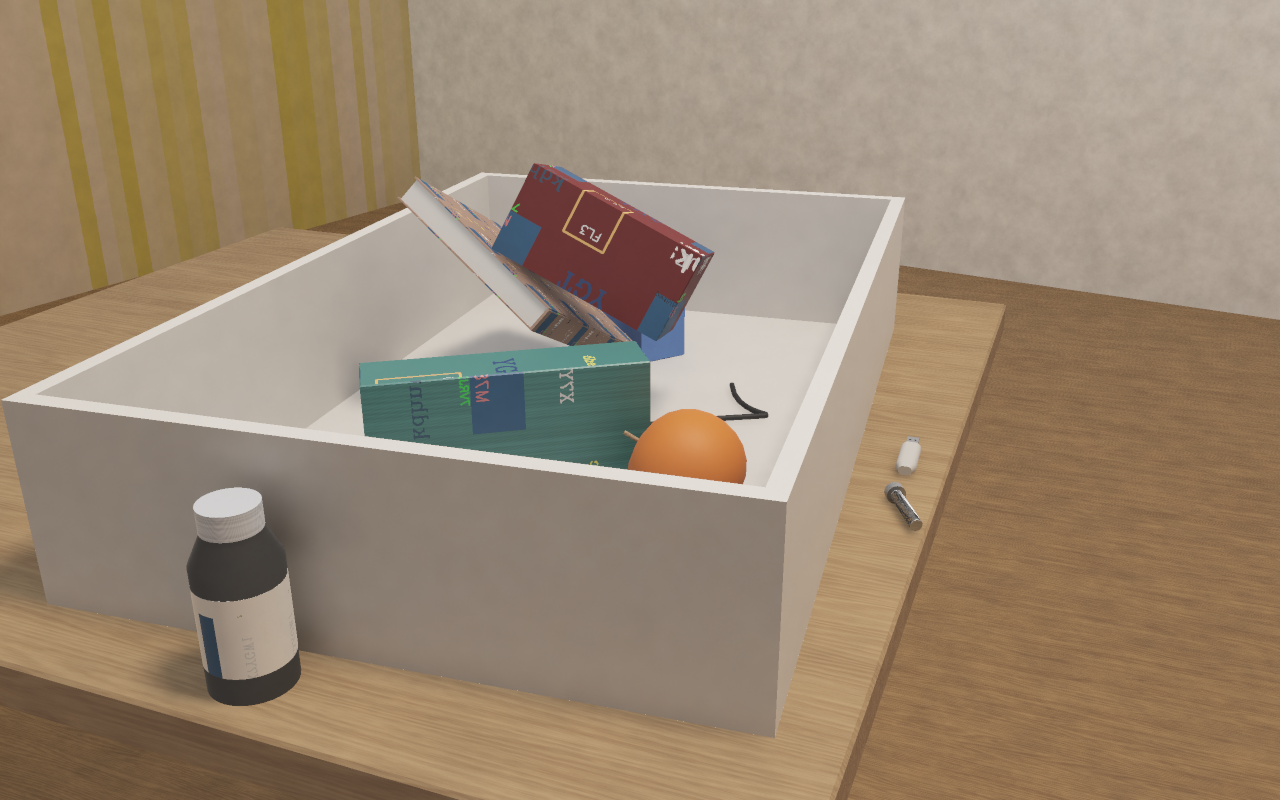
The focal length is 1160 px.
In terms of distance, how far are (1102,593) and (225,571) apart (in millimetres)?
1684

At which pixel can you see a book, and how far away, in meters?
(507,274), 0.775 meters

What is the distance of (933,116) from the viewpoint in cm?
350.8

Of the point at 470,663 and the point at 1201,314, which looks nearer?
the point at 470,663

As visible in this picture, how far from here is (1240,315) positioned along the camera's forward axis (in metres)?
3.237

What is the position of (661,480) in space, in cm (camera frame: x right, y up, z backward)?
(0.9, -3.5, -50.1)

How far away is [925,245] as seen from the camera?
11.985ft

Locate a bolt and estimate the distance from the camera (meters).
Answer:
(902, 504), 0.720 meters

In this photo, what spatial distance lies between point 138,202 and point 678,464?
3.355 metres

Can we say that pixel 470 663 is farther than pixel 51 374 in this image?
No

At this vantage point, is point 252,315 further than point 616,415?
Yes

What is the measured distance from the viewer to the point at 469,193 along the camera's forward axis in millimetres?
1072

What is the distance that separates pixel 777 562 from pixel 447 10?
4.169m

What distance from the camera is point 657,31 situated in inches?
153.14

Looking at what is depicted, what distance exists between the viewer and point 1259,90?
3048mm

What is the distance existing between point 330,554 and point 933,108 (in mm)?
3255

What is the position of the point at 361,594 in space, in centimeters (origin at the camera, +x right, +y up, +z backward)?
(-13.6, -9.5, -56.7)

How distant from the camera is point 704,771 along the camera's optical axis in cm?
50.7

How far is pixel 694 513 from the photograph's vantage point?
497mm
